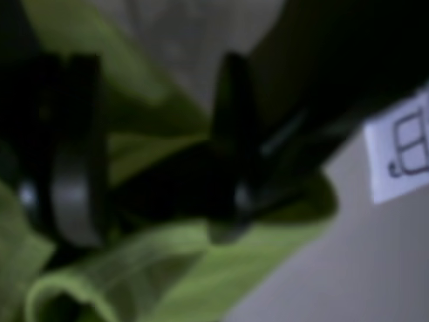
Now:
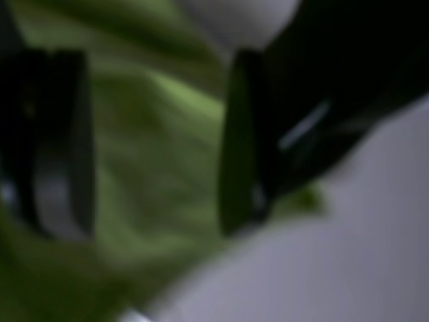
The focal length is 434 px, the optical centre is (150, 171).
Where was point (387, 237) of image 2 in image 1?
out of view
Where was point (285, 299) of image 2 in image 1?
out of view
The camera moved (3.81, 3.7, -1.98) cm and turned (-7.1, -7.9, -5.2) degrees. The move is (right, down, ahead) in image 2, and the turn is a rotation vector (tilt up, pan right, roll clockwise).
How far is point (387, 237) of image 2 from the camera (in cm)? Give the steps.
Same point in image 1: out of view, so can't triangulate
Depth ~ 30.9 cm
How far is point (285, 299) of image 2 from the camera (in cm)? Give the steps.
Same point in image 1: out of view, so can't triangulate
Depth ~ 29.0 cm
